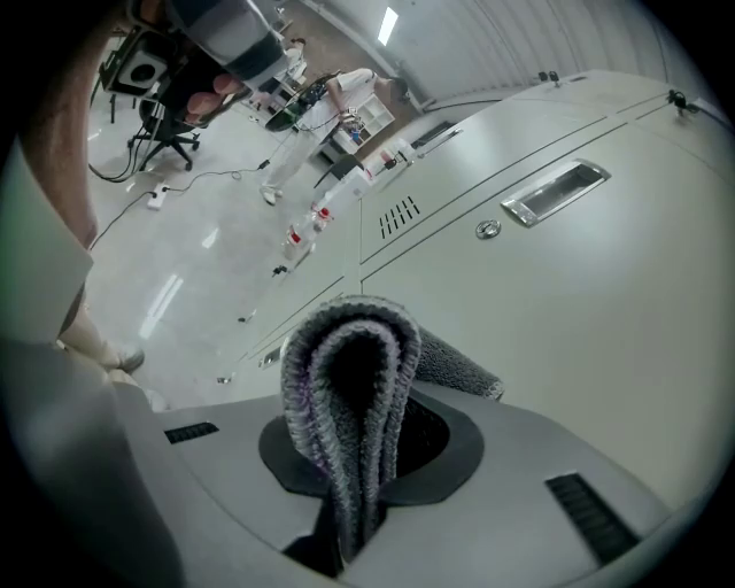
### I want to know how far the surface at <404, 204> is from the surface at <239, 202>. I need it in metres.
1.739 metres

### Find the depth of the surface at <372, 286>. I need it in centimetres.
19.1 centimetres

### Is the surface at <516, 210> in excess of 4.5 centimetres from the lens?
Yep

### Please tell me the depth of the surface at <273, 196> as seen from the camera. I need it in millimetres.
1563 millimetres

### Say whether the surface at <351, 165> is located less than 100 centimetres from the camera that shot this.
Nope

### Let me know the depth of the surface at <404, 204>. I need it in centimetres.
24.0 centimetres

